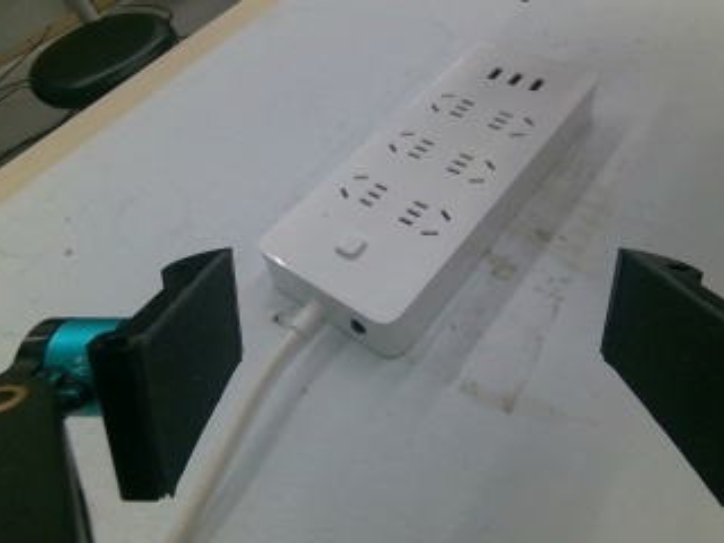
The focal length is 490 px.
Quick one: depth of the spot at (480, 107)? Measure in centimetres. 28.6 cm
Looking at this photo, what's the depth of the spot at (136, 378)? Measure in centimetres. 6.9 cm
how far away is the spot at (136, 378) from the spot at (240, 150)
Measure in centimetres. 29.9 cm
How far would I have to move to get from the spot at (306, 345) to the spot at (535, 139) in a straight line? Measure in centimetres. 16.3 cm
